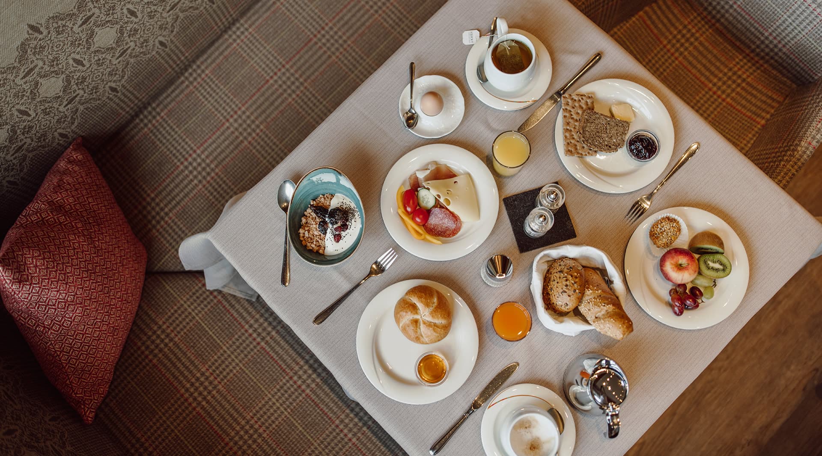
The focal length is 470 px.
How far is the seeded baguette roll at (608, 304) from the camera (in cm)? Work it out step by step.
Edge pixels: (583, 268), (632, 330)
Real span ≈ 17.5 cm
Apparent span = sqrt((632 - 583)^2 + (330 - 268)^2) = 79 px
Distance = focal length * real span / apparent span = 470 * 17.5 / 79 = 104.1 cm
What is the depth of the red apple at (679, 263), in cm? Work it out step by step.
Edge pixels: (659, 266), (698, 266)
Real span ≈ 9.3 cm
Apparent span = 698 - 659 = 39 px
Distance = focal length * real span / apparent span = 470 * 9.3 / 39 = 112.1 cm
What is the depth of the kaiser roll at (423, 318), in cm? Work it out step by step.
Edge pixels: (423, 284), (423, 344)
Real span ≈ 13.6 cm
Apparent span = 344 - 284 = 60 px
Distance = focal length * real span / apparent span = 470 * 13.6 / 60 = 106.5 cm
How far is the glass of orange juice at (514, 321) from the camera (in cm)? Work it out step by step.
Edge pixels: (491, 321), (531, 321)
Real span ≈ 9.6 cm
Apparent span = 531 - 491 = 40 px
Distance = focal length * real span / apparent span = 470 * 9.6 / 40 = 112.8 cm
